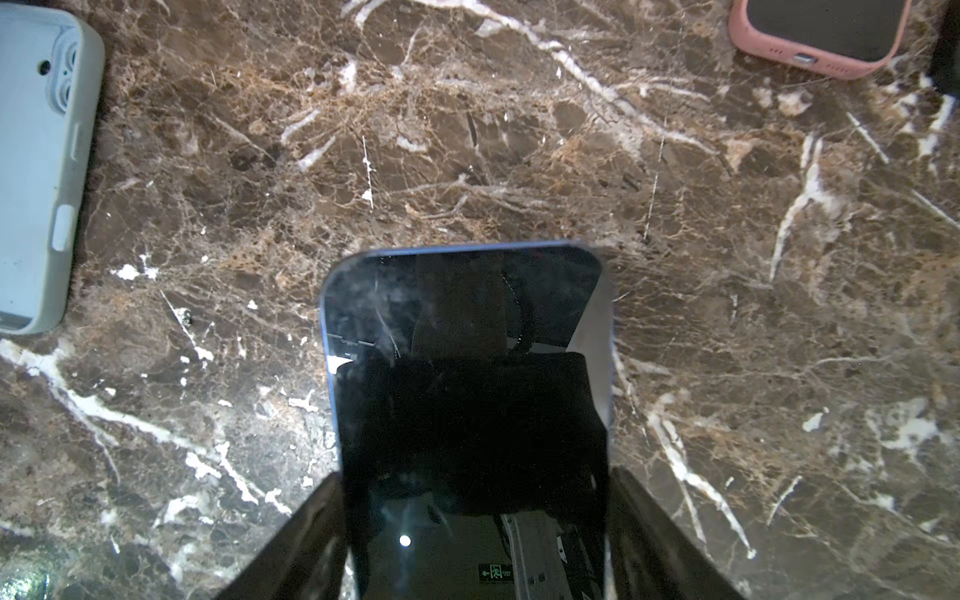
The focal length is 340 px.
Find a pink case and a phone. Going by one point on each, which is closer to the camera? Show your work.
Pink case: pixel (768, 46), depth ≈ 15.9 cm
Phone: pixel (491, 505), depth ≈ 9.0 cm
Compare the depths: 9.0 < 15.9
Answer: phone
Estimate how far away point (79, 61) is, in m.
0.170
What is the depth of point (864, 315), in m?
0.163
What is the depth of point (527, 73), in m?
0.169
